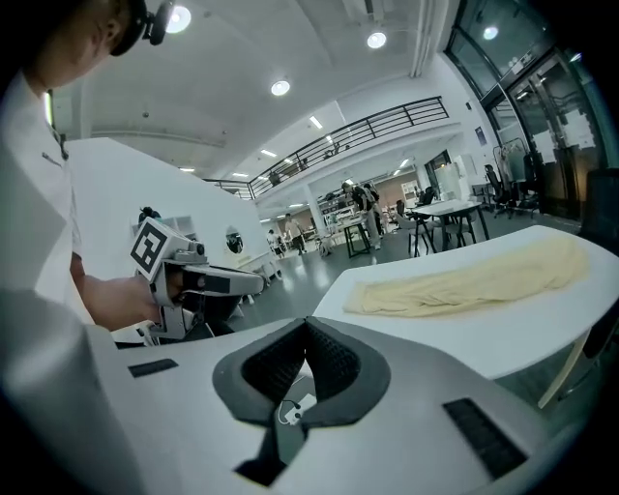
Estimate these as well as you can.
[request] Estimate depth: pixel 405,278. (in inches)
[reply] 19.3 in
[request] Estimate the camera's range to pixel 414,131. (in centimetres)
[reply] 304.6 cm
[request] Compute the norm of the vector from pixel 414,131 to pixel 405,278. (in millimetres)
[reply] 5087 mm
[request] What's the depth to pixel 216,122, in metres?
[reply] 4.110 m
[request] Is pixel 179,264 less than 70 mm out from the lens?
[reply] No
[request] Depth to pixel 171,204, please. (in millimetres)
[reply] 1856 mm
